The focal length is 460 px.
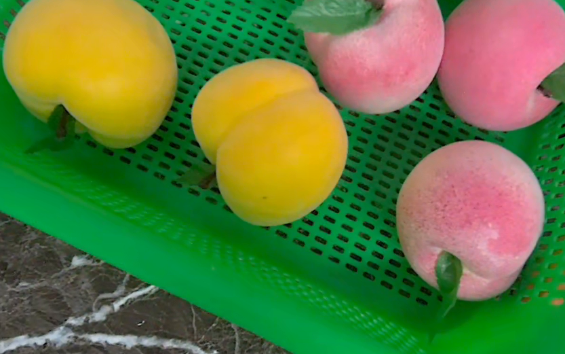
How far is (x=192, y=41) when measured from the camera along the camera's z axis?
319mm

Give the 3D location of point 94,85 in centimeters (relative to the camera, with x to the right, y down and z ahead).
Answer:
(-8.9, -4.1, 23.7)

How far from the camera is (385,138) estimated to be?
290mm

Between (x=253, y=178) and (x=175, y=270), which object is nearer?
(x=175, y=270)

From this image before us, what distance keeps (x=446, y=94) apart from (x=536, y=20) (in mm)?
57

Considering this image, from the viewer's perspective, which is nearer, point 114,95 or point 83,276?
point 114,95

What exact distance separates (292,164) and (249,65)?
0.171 feet

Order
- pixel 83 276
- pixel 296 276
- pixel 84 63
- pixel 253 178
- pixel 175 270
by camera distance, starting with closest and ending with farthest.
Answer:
pixel 175 270 → pixel 253 178 → pixel 84 63 → pixel 296 276 → pixel 83 276

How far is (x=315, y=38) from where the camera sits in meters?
0.245

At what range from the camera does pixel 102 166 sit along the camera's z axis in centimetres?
29.5

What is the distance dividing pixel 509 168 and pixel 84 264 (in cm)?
24.4

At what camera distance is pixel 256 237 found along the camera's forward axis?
27.7cm

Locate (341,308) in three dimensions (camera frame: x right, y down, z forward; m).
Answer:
(0.032, 0.065, 0.236)

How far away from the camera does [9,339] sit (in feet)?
0.906

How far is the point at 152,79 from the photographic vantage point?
0.249 m

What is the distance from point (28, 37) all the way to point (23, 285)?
0.442 feet

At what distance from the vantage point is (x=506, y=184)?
20.2 centimetres

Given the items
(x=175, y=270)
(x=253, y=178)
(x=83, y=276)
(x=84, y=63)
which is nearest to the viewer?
(x=175, y=270)

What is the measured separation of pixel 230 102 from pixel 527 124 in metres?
0.165

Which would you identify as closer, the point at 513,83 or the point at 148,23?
the point at 513,83

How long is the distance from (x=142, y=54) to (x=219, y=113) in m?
0.056

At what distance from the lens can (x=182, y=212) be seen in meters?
0.283

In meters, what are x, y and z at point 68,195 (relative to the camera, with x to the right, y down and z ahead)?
(-0.087, 0.008, 0.201)
